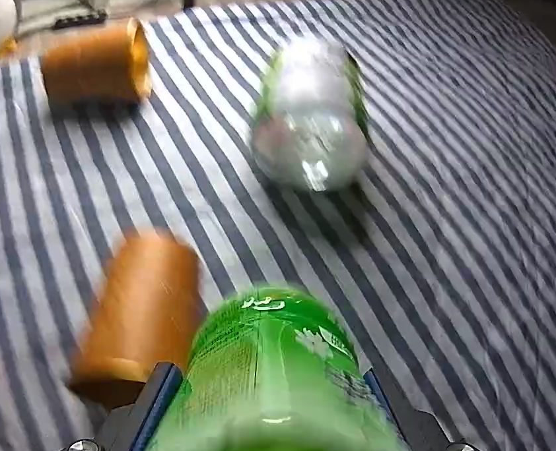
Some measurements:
<question>Checking: how far is the green cup seen at 277,447 from pixel 353,39, in centimetres? A rough figure will do. Just the number.</question>
<answer>48</answer>
<question>Depth-wise, pixel 224,151 or the green cup seen at 277,447: which comes first?</question>
<answer>green cup seen at 277,447</answer>
<question>For this image, determine the depth of pixel 432,155. (Unit: centimetres) A rough figure will do. Just the number.</question>
<answer>36</answer>
